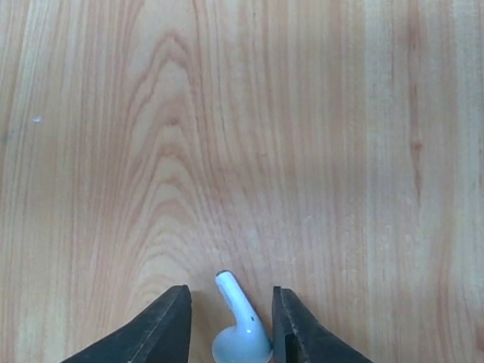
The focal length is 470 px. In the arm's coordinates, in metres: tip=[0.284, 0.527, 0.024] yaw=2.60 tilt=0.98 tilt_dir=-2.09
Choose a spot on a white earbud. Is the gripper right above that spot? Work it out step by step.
White earbud: at (242, 335)
Where the gripper would land: (229, 299)
Gap right in the image ≈ 0.004 m
Gap up in the image ≈ -0.012 m
Image right, in the arm's axes = (cos(yaw), sin(yaw)) = (cos(2.60), sin(2.60)) = (-0.857, 0.516)
Image up, in the arm's axes = (-sin(yaw), cos(yaw)) = (-0.516, -0.857)
Move = gap right * image right + gap up * image up = 0.004 * (-0.857, 0.516) + (-0.012) * (-0.516, -0.857) = (0.003, 0.012) m
Target = tip + move = (0.284, 0.527) + (0.003, 0.012) = (0.287, 0.539) m
Length of the move = sqrt(0.003^2 + 0.012^2) = 0.012 m
Lined up (within 0.02 m)? 0.012 < 0.02, so yes
